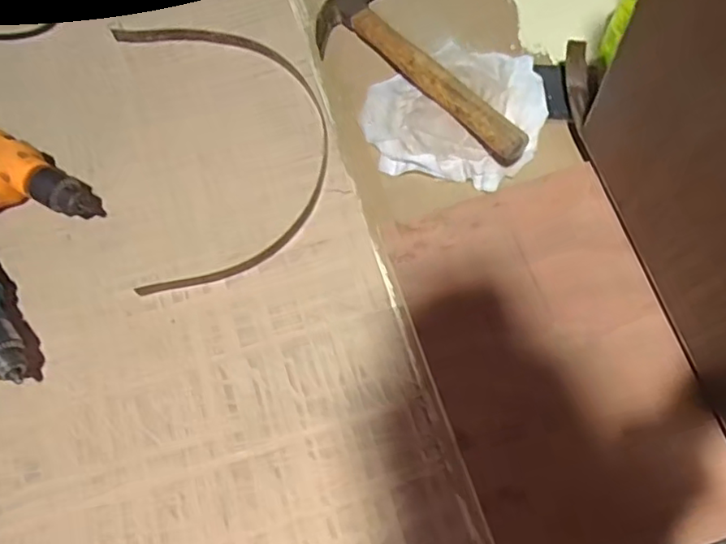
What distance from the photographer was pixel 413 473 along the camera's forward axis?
1.859 ft

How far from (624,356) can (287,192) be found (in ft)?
1.25

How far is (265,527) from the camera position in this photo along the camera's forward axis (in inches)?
21.81

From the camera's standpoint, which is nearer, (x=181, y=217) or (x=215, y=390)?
(x=215, y=390)

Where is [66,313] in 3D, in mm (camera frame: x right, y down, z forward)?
(-307, 43, 638)

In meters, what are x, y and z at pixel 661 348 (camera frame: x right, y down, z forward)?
(0.273, 0.070, 0.563)

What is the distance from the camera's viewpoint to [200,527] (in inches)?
21.87

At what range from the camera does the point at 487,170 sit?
66.6 cm

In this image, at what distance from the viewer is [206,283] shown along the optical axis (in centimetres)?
64.4

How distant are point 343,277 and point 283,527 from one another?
0.25 m

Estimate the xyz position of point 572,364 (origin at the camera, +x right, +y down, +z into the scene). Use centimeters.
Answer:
(19.4, 8.6, 57.1)

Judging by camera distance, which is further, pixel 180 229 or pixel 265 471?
pixel 180 229

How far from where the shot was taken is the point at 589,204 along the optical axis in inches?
24.11

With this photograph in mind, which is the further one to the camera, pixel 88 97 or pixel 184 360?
pixel 88 97

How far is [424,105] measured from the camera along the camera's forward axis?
0.69 meters

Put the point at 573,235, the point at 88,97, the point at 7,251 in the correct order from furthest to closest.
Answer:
the point at 88,97, the point at 7,251, the point at 573,235

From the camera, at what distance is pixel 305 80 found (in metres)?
0.73

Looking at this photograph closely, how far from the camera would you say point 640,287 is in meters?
0.58

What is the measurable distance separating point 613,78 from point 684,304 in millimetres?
212

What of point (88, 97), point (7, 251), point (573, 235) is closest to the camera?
point (573, 235)

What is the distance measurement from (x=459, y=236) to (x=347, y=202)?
132 millimetres

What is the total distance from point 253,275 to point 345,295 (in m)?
0.10

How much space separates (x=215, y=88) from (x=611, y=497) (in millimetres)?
606
